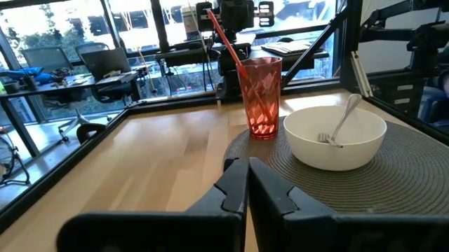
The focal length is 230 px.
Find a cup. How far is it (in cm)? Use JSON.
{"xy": [259, 84], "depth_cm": 42.9}
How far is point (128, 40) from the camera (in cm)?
317.1
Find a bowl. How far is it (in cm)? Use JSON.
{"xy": [311, 121], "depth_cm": 42.4}
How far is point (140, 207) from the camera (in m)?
0.343
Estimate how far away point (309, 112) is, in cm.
42.3
